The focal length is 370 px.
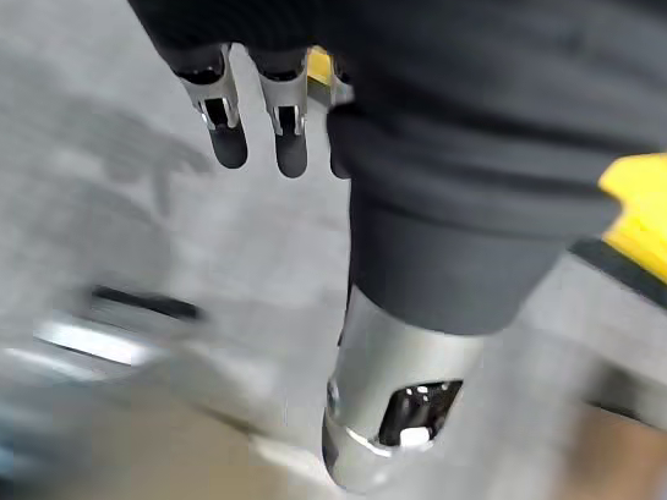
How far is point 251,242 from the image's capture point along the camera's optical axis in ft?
1.593

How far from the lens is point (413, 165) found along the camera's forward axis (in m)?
0.060

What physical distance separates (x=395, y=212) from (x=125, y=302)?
0.443m

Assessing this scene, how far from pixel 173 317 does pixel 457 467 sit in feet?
1.656

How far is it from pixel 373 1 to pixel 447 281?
0.046 m

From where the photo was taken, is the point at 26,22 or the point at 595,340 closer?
the point at 26,22

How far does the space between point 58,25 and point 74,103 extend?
8.9 cm

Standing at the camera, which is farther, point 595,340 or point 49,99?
point 595,340

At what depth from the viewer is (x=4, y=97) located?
1.316ft

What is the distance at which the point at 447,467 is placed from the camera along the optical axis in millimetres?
587

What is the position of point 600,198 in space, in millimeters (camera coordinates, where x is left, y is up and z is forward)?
(-45, 9, 63)

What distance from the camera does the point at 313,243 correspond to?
517mm

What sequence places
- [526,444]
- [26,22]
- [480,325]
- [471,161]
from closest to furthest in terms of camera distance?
[471,161] < [480,325] < [26,22] < [526,444]

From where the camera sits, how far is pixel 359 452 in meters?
0.110

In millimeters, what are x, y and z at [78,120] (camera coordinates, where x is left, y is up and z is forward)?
(287, 146, 426)

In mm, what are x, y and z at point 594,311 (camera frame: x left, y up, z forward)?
(-528, -124, 743)

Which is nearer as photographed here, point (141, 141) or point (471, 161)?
point (471, 161)

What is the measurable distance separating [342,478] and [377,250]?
0.299 feet

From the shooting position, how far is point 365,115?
0.064 meters

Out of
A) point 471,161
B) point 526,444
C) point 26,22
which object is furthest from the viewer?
point 526,444

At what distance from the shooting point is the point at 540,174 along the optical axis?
0.190ft

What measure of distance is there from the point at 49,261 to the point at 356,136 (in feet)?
1.507

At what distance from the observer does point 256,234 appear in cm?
48.8
